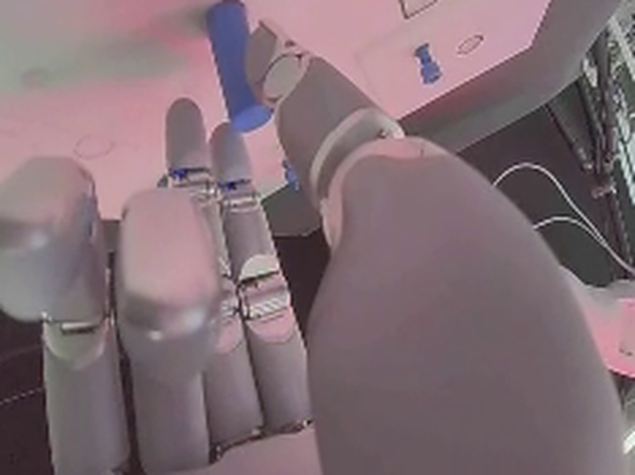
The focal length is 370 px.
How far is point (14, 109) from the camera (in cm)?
13.2
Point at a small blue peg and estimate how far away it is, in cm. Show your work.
Location: (234, 63)
Edge pixels: (221, 1), (253, 130)
Span in the image = √((253 - 221)² + (130 - 1)²) = 133 px
True span ≈ 5.0 cm
Depth = focal length · true span / span in the image = 370 · 5.0 / 133 = 13.9 cm
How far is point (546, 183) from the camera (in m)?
0.71
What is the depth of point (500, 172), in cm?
72.4
